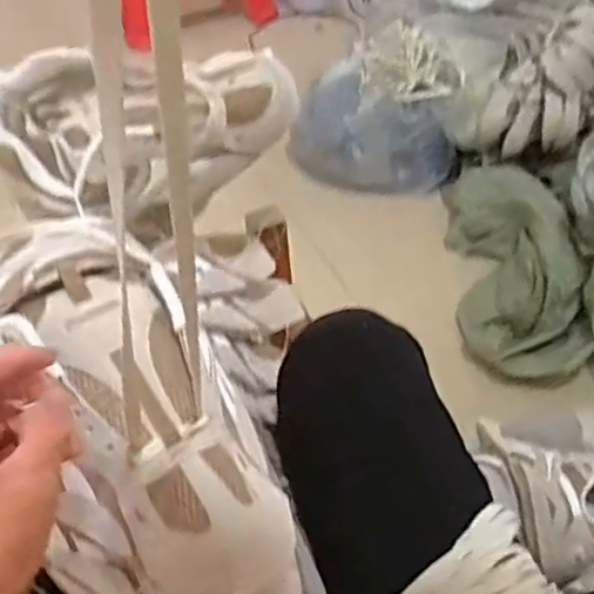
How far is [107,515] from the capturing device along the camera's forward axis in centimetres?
39.3

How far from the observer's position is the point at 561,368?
3.808 ft

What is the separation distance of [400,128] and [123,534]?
1136mm

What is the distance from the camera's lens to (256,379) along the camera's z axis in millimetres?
631

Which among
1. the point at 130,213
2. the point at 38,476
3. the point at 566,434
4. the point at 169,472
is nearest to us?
the point at 38,476

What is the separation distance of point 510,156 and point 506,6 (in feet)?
1.295

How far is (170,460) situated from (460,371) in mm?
824

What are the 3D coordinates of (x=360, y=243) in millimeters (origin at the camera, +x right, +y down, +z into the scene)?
(121, -93, 1336)

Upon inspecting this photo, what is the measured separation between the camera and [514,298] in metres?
1.184

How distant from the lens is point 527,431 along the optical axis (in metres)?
0.952

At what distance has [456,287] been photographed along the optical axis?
1.265 m

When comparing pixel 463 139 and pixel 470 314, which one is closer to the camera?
pixel 470 314

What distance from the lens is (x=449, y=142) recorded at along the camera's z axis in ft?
4.669

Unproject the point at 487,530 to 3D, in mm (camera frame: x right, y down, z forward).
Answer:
(134, 164, 471)

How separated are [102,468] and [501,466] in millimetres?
527

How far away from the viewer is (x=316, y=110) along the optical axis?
1.461 m

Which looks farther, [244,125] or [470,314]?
[470,314]

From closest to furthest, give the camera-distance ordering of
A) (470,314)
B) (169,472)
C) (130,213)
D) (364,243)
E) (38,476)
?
(38,476) < (169,472) < (130,213) < (470,314) < (364,243)

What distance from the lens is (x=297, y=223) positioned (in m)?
1.382

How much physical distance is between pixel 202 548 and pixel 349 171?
3.829 feet

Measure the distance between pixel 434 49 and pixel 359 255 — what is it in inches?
17.29

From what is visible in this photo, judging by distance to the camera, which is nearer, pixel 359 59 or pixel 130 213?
pixel 130 213

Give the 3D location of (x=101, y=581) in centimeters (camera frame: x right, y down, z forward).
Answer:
(-12.3, 17.9, 42.4)
